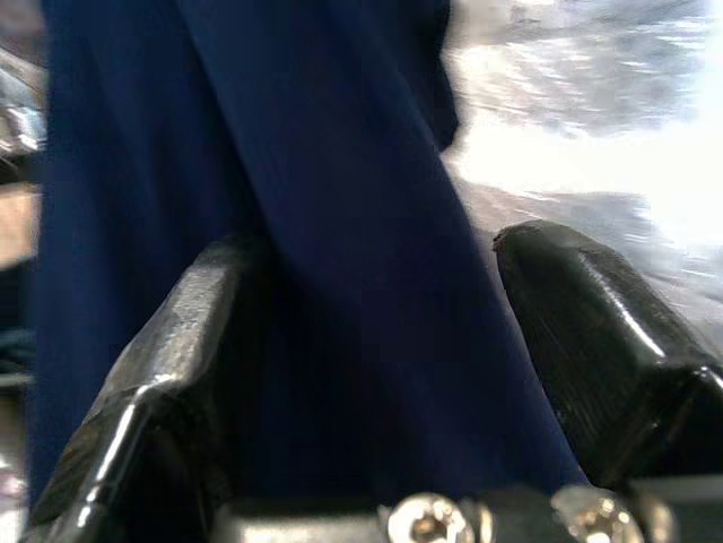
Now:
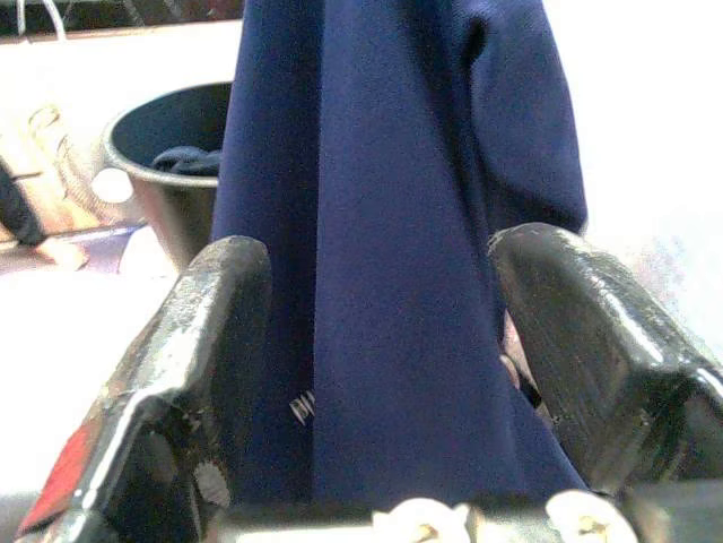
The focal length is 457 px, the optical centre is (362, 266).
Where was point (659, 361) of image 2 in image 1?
on the gripper
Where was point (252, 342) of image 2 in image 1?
on the gripper
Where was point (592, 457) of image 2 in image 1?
on the gripper
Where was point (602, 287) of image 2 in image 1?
on the gripper
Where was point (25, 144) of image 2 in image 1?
out of view
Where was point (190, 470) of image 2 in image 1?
on the gripper
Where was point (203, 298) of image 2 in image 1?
on the gripper
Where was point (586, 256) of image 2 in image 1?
on the gripper
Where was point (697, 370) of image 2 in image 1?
on the gripper
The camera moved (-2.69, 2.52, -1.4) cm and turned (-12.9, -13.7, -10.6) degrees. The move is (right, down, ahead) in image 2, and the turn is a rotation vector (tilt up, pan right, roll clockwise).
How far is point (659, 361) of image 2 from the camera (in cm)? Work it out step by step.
Match in image 1: it moves with the camera, so can't triangulate
Depth by eye: about 5.6 cm
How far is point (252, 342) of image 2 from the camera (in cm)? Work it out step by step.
Match in image 1: it moves with the camera, so can't triangulate
Depth by eye: about 7.8 cm
